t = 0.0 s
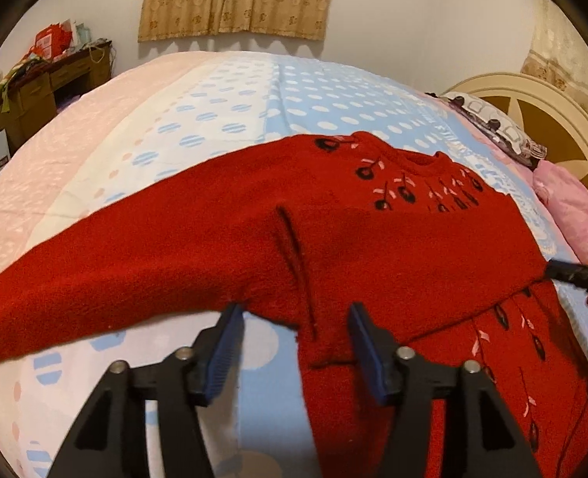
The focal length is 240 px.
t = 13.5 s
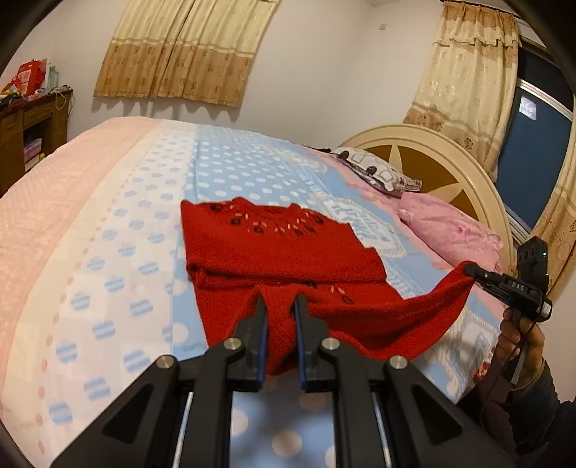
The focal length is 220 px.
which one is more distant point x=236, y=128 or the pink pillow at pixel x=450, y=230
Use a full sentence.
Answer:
Checking point x=236, y=128 against the pink pillow at pixel x=450, y=230, the farther from the camera turns out to be point x=236, y=128.
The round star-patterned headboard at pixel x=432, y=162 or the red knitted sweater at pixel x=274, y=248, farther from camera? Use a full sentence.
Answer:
Ranking the round star-patterned headboard at pixel x=432, y=162 and the red knitted sweater at pixel x=274, y=248 by depth, the farther comes out as the round star-patterned headboard.
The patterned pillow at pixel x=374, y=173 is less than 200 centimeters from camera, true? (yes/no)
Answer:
yes
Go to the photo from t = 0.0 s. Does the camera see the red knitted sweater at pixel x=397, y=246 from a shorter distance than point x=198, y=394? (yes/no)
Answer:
no
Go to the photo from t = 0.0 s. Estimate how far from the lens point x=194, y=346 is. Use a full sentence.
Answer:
Point x=194, y=346 has a depth from the camera of 8 centimeters.
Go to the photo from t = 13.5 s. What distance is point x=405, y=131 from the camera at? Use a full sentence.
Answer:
The range from the camera to point x=405, y=131 is 127 centimeters.
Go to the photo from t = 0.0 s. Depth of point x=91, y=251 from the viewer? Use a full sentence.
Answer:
Looking through the camera, point x=91, y=251 is about 12 centimeters away.
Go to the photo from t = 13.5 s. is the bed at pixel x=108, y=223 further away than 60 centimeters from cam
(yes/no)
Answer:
no
